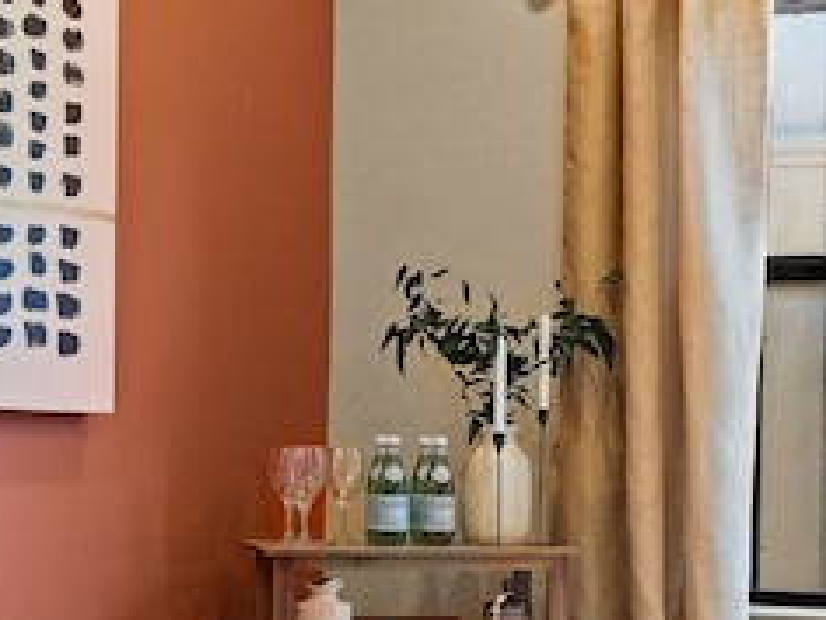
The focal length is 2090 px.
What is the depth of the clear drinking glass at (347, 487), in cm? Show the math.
Endpoints: (347, 444), (339, 543)
True size ≈ 21.2 cm
Size in pixels = sqrt((347 - 339)^2 + (543 - 444)^2) = 99 px
Distance = focal length * true size / size in pixels = 2090 * 21.2 / 99 = 447.6 cm
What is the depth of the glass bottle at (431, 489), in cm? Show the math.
Endpoints: (434, 435), (434, 543)
True size ≈ 22.9 cm
Size in pixels = 543 - 435 = 108 px
Distance = focal length * true size / size in pixels = 2090 * 22.9 / 108 = 443.2 cm
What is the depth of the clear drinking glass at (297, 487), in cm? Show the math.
Endpoints: (300, 444), (300, 542)
True size ≈ 20.1 cm
Size in pixels = 542 - 444 = 98 px
Distance = focal length * true size / size in pixels = 2090 * 20.1 / 98 = 428.7 cm
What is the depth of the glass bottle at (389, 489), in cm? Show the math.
Endpoints: (387, 434), (386, 544)
True size ≈ 23.2 cm
Size in pixels = sqrt((387 - 386)^2 + (544 - 434)^2) = 110 px
Distance = focal length * true size / size in pixels = 2090 * 23.2 / 110 = 440.8 cm
